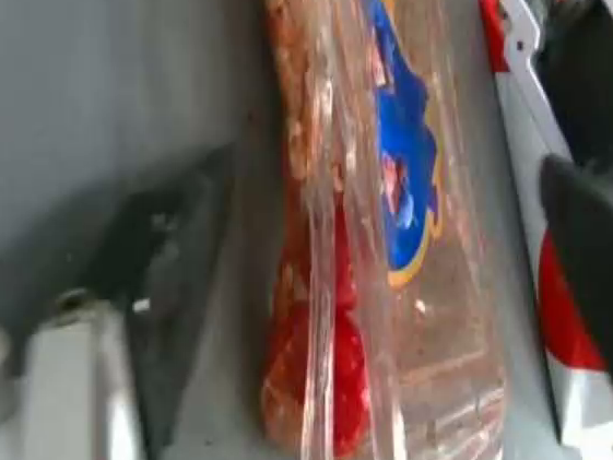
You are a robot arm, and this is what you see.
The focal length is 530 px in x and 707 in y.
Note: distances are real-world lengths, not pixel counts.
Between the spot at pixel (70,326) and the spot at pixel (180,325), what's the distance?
about 2.4cm
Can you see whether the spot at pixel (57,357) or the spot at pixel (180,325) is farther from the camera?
the spot at pixel (180,325)
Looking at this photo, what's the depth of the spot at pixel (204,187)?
about 11.8cm
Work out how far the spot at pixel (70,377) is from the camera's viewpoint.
about 7.9cm
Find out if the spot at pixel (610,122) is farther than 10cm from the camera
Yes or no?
yes
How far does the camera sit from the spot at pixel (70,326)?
about 8.5cm
